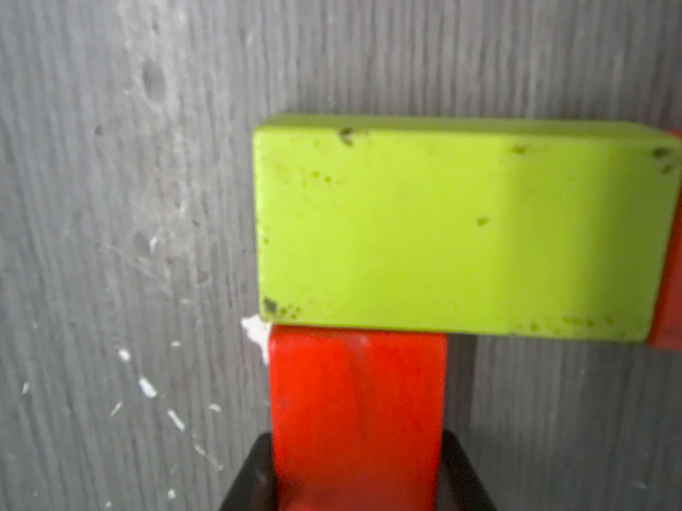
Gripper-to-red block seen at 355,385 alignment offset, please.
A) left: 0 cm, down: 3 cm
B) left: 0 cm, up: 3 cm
B

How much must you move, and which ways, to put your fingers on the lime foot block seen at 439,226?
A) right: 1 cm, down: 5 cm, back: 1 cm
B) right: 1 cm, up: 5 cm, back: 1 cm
B

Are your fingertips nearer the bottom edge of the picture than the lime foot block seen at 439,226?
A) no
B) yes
B

